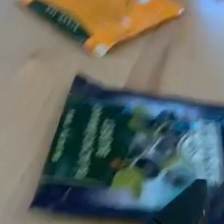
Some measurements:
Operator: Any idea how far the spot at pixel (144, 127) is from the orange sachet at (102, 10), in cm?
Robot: 9.0
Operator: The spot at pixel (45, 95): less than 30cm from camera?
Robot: Yes.
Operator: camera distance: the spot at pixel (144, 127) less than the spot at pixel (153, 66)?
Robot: Yes.
